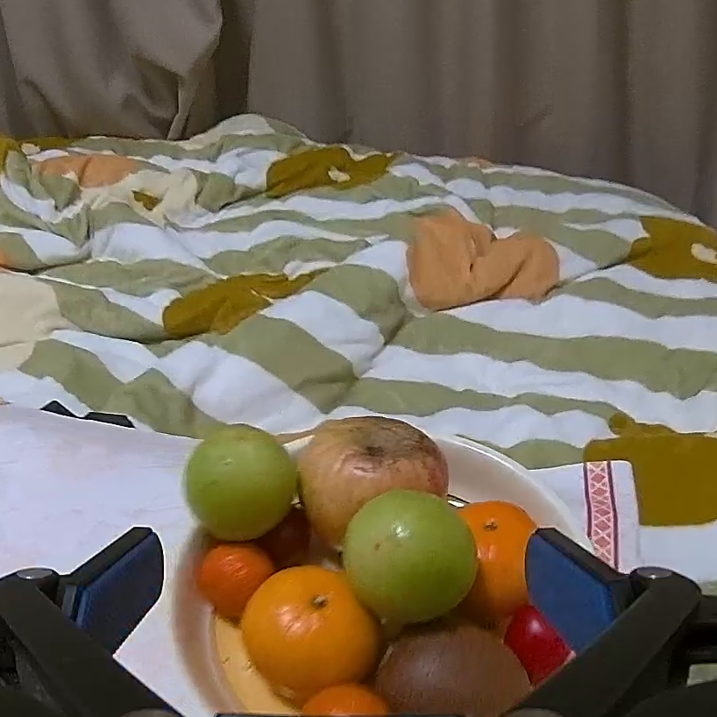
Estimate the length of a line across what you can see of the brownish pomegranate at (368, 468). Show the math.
True size ≈ 6.7 cm
Opposite edges: (302, 501), (430, 439)
Size in pixels = √((430 - 302)² + (501 - 439)²) = 142 px
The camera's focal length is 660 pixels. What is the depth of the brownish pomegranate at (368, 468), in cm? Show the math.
Distance = focal length · true size / size in pixels = 660 · 6.7 / 142 = 31.1 cm
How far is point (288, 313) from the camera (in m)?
0.753
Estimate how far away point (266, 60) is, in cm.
130.4
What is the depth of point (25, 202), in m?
1.040
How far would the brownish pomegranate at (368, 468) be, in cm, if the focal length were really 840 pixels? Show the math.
Distance = focal length · true size / size in pixels = 840 · 6.7 / 142 = 39.6 cm
